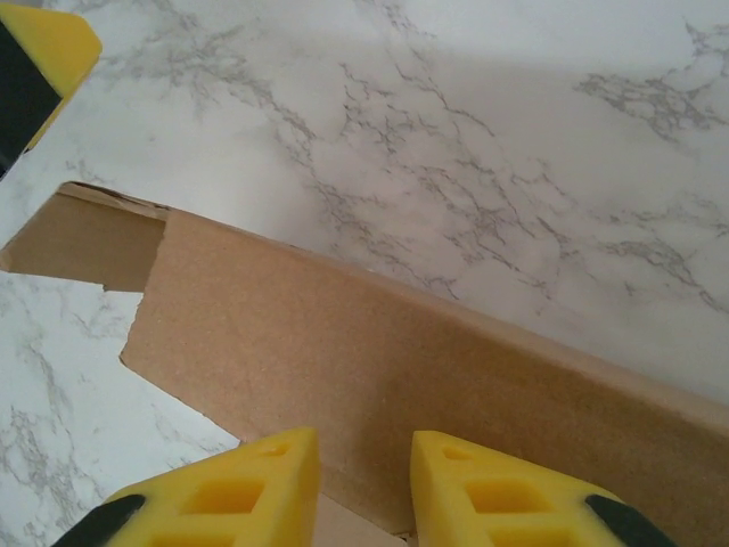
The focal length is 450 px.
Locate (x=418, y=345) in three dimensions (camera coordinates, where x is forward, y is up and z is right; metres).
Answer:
(0.098, -0.015, 0.012)

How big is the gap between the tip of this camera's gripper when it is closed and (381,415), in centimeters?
0.8

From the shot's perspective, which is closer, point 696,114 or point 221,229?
point 221,229

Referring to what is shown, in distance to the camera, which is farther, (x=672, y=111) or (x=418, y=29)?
(x=418, y=29)

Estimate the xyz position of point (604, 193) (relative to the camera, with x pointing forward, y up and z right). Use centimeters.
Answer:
(23.2, 4.4, 12.5)

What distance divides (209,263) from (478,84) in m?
0.215

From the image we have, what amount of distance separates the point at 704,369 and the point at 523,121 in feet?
0.509

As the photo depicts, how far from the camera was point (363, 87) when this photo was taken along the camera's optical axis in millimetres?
300

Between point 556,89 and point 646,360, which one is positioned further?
point 556,89

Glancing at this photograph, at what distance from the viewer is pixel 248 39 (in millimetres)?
348

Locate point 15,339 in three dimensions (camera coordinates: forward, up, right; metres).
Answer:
(0.414, -0.058, -0.326)

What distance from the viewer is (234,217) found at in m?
0.329

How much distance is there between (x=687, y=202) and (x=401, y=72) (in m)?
0.180

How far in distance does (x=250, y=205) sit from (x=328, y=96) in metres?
0.095

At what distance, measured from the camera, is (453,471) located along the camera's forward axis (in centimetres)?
7.1

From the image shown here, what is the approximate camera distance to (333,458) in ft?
0.328

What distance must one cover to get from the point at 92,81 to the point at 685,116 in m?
0.475

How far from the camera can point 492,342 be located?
0.307 feet

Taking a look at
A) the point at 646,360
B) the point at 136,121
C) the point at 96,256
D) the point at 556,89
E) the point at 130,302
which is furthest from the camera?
the point at 136,121

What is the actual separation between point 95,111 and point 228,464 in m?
0.450

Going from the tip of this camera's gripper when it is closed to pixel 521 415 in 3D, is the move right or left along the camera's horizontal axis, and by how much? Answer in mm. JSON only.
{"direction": "right", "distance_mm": 31}

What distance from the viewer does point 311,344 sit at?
4.19 inches

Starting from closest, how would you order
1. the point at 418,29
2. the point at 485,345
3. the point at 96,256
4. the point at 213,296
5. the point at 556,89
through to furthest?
the point at 485,345 < the point at 213,296 < the point at 96,256 < the point at 556,89 < the point at 418,29

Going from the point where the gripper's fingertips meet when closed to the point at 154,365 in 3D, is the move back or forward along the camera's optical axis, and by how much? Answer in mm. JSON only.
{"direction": "forward", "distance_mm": 29}

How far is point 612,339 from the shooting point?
0.221 meters

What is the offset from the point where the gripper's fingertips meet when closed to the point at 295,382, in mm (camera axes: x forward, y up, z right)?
(13, 11, -17)

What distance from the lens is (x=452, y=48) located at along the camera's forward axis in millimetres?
277
